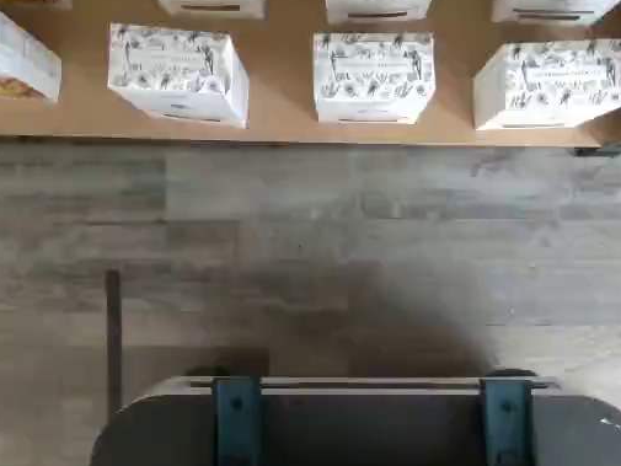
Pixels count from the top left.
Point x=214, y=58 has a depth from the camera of 75.6 cm.
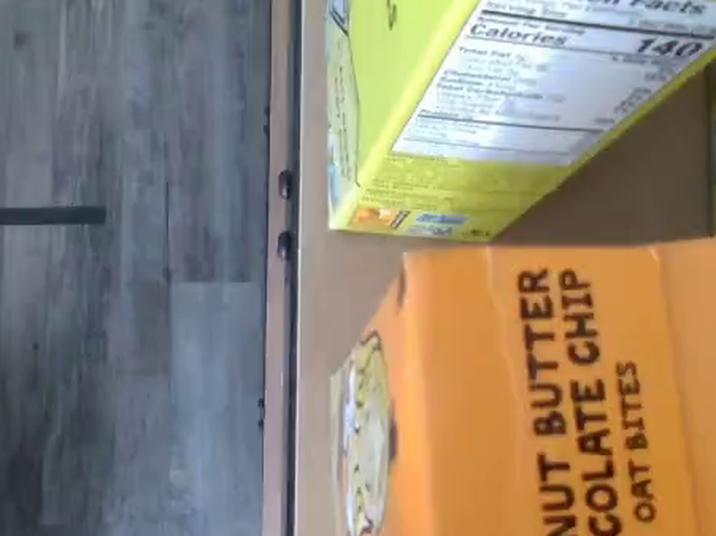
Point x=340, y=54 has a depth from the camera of 25.3 cm.
